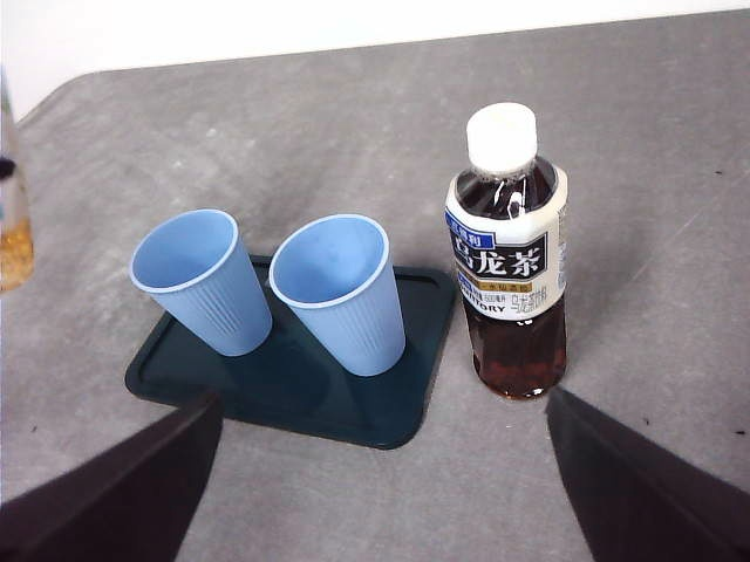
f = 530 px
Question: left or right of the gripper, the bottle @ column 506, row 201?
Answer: My answer: right.

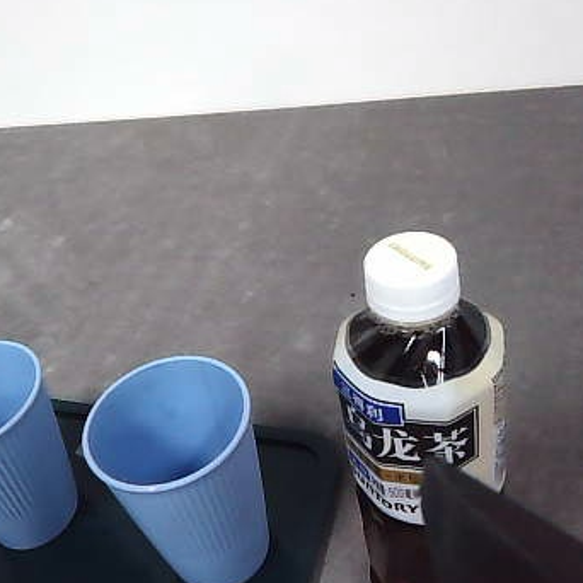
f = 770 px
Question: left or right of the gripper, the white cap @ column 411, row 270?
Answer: My answer: right.

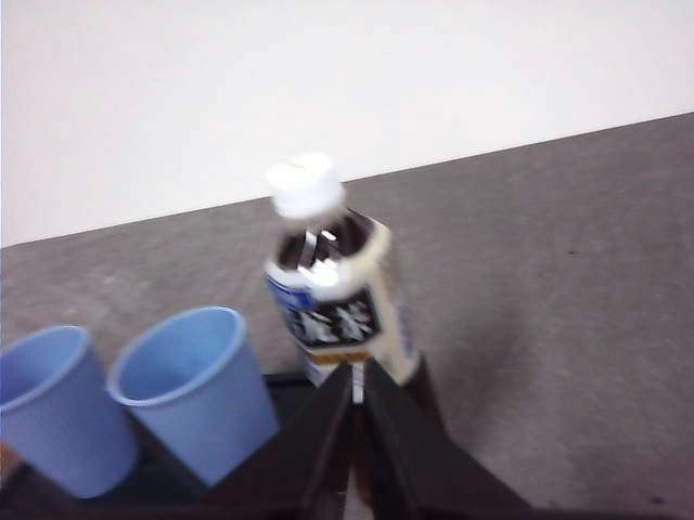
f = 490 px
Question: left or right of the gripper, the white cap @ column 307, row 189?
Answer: My answer: left.

